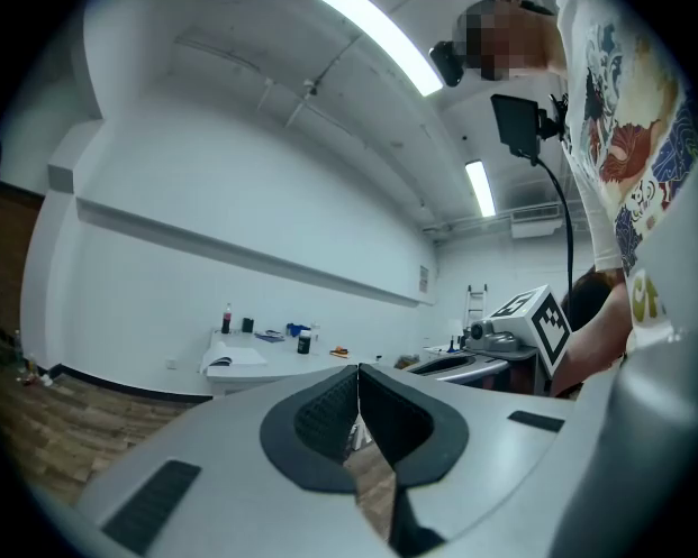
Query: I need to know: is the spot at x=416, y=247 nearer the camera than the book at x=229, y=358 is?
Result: no
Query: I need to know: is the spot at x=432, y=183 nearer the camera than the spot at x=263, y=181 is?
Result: no
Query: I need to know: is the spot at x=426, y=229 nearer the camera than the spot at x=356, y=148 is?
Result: no
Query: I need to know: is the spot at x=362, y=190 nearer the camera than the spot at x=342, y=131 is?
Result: no
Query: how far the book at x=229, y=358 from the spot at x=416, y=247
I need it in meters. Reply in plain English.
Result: The distance is about 3.31 meters.
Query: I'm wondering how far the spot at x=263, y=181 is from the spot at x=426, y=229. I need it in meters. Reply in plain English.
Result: Somewhere around 3.11 meters.
